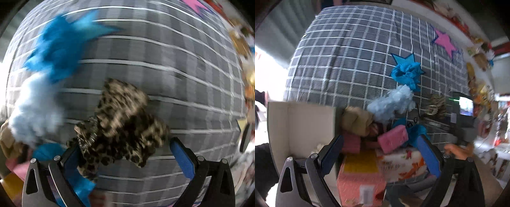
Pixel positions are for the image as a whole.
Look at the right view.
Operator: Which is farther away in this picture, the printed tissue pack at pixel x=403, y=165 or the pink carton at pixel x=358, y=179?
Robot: printed tissue pack
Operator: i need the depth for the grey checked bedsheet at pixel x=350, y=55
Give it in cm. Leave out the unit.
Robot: 25.0
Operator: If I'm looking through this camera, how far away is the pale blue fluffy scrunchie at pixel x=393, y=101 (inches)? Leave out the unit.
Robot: 9.4
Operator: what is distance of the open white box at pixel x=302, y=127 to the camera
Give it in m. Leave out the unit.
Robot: 0.220
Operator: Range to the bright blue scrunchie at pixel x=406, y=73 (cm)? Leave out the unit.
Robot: 24.2
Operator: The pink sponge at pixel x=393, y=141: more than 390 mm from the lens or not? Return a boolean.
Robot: False
